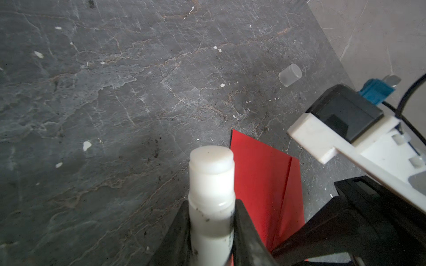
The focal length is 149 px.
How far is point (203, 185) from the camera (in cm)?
6.7
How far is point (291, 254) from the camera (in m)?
0.120
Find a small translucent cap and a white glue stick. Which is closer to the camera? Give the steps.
Small translucent cap: at (290, 74), depth ≈ 23.3 cm
White glue stick: at (211, 175), depth ≈ 6.6 cm
Compare the depths: 6.6 < 23.3
Closer to the camera: white glue stick
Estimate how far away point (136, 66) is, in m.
0.135
